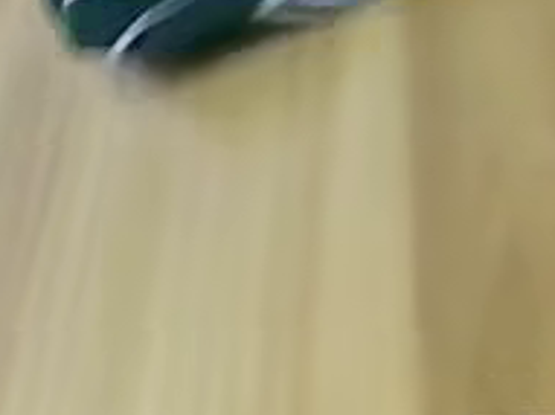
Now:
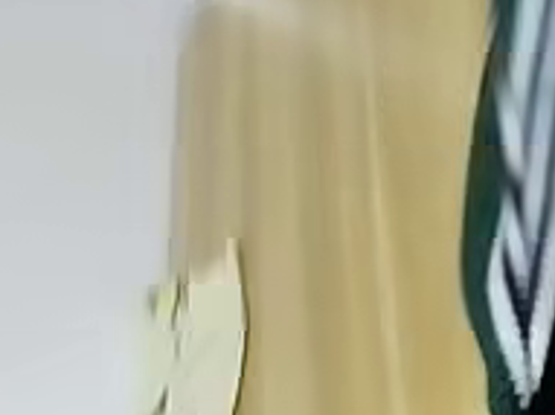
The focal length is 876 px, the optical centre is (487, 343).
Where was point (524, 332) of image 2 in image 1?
moved
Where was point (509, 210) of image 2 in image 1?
moved
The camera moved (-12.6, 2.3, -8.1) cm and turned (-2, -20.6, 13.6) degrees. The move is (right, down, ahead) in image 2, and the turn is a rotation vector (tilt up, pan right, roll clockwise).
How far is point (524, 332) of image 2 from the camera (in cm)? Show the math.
In image 1: it moved, so can't triangulate
Depth: about 9.5 cm
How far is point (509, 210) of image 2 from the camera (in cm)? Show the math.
In image 1: it moved, so can't triangulate
Depth: about 9.9 cm
